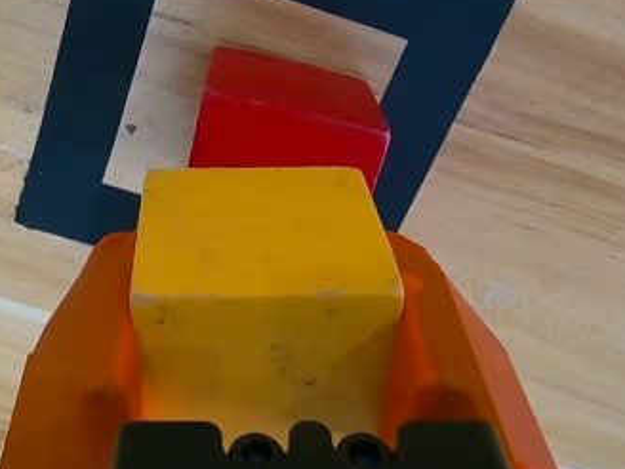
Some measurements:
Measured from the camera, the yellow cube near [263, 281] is 11.5 cm away.
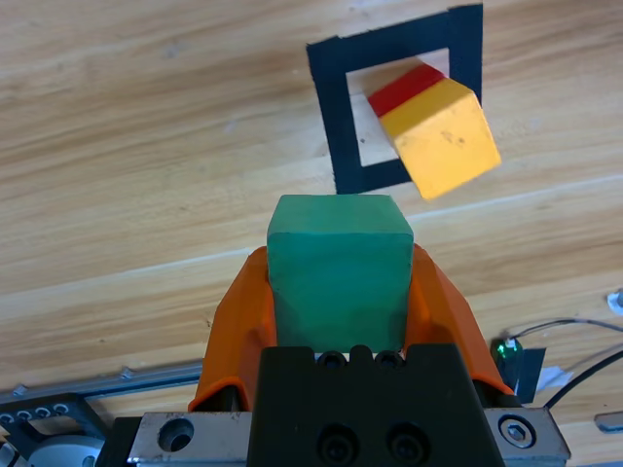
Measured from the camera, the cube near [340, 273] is 11.0 cm away.
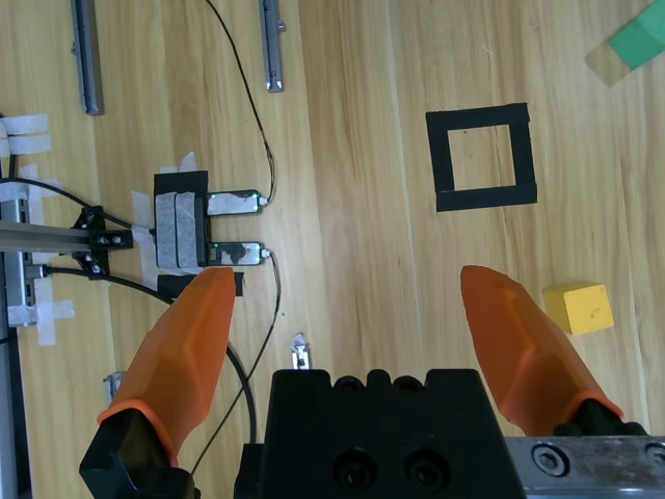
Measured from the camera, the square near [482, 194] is 41.1 cm away.
